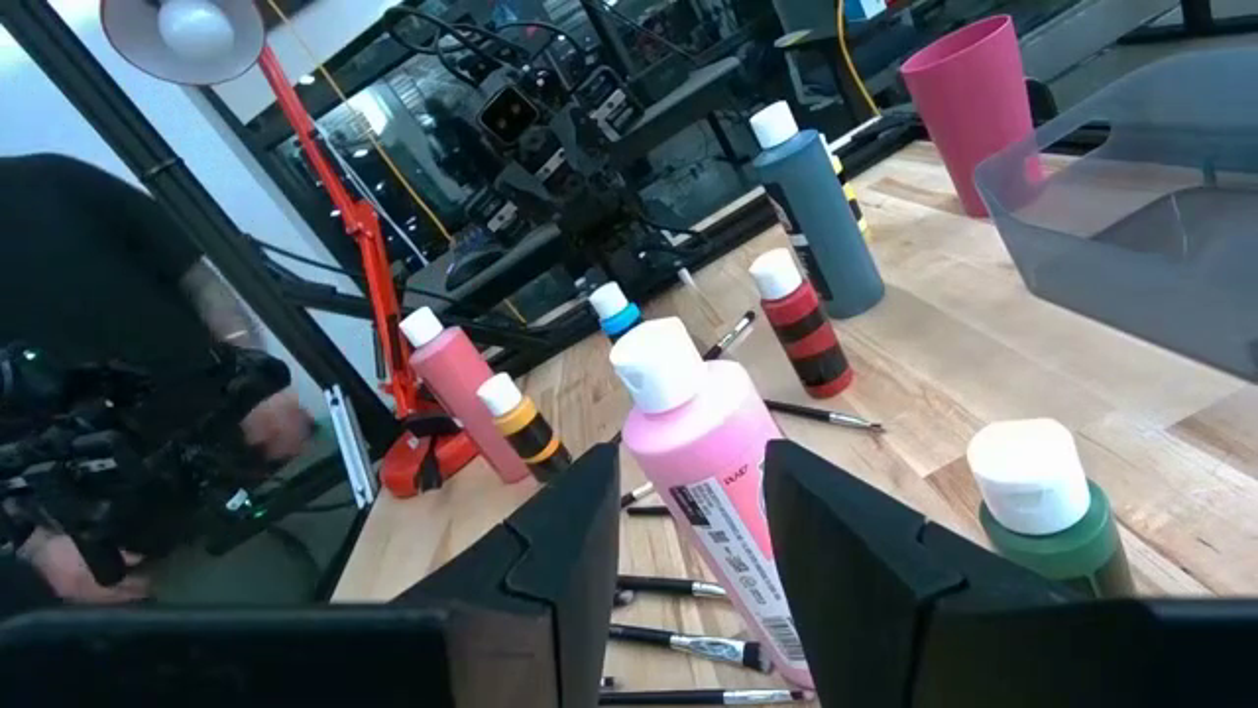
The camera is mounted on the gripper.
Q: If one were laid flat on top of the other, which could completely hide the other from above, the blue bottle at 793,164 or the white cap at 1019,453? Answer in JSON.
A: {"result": "the blue bottle"}
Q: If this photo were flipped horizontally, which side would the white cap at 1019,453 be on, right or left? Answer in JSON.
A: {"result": "left"}
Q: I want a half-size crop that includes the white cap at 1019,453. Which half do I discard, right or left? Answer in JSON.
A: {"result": "left"}
